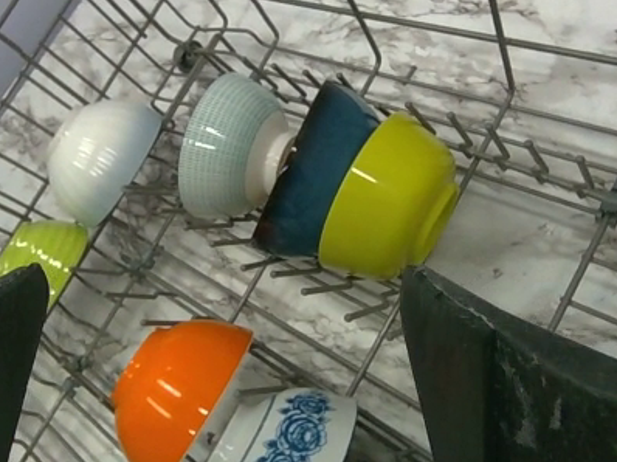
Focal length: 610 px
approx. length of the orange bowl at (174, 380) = 0.098 metres
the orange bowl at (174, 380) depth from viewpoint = 0.356 metres
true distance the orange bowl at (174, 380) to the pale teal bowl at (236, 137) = 0.163 metres
